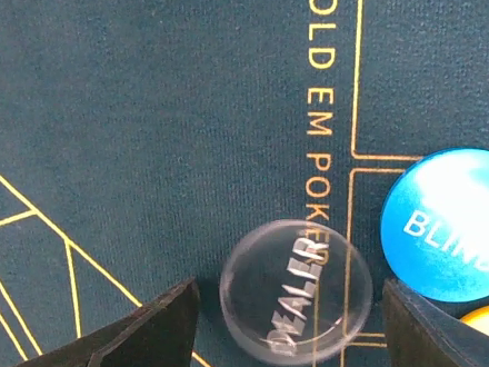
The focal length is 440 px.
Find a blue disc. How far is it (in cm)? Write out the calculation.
Location: (461, 216)
Edges: (462, 149), (462, 300)
Apparent size = 300 - 149 = 151 px
Physical size ≈ 4.9 cm
Depth = focal length × physical size / apparent size = 440 × 4.9 / 151 = 14.3 cm
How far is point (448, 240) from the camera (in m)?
0.138
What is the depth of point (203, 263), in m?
0.152
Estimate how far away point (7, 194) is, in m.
0.149
